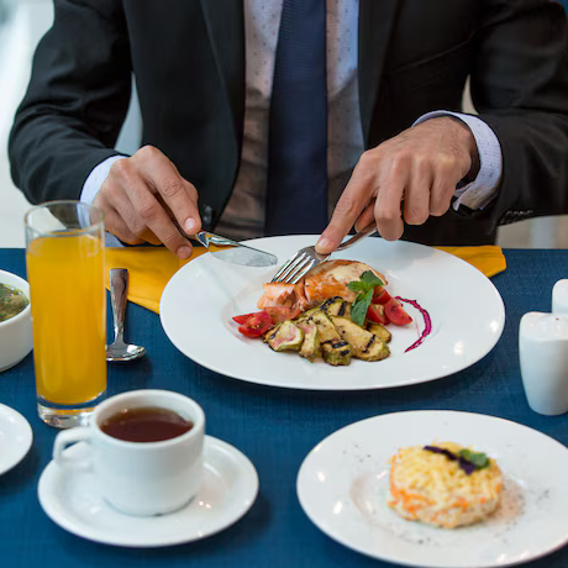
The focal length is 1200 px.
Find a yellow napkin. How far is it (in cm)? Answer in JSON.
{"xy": [164, 267], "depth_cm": 116.3}
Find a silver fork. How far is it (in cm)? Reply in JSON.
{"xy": [313, 258], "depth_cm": 111.2}
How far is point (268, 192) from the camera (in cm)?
144.5
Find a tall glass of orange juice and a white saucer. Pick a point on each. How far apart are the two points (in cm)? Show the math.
Tall glass of orange juice: pixel (67, 310), depth ~ 86.2 cm
White saucer: pixel (154, 530), depth ~ 77.4 cm
Difference across the image ~ 15.7 cm
Depth difference = 86.2 - 77.4 = 8.8 cm
Total distance = sqrt(difference across the image**2 + depth difference**2) = sqrt(15.7**2 + 8.8**2) = 18.0 cm
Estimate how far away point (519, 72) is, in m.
1.375
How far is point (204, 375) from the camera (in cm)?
96.9
